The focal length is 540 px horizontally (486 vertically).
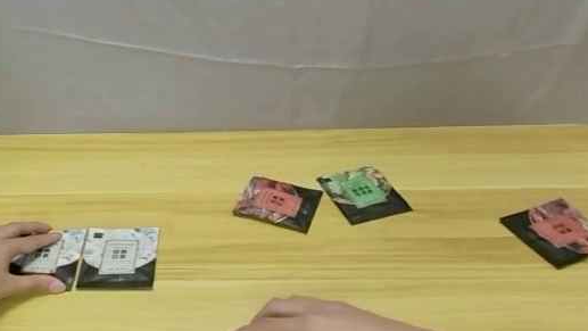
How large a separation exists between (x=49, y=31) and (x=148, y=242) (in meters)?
0.314

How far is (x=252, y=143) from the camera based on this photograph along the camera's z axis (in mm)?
747

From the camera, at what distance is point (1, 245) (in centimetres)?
49.3

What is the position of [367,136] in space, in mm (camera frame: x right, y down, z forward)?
(97, -45, 777)

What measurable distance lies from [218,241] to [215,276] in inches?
2.04

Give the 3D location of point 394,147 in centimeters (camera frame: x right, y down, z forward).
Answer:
(13.1, -2.8, 76.0)

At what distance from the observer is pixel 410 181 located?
2.342 ft

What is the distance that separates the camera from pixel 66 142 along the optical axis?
70.6 centimetres

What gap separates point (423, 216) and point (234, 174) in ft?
0.756

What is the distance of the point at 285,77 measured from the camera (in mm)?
720

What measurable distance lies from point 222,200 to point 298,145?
154 millimetres

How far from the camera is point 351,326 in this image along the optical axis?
0.410 metres

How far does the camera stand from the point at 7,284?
0.492m

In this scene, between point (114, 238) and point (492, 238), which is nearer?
point (114, 238)

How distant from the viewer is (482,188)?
2.340ft

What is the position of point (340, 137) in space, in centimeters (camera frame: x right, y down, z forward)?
(6.2, -4.3, 77.4)

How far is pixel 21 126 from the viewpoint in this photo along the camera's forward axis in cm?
71.1

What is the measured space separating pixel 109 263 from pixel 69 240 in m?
0.064

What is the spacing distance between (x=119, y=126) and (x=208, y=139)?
129 millimetres
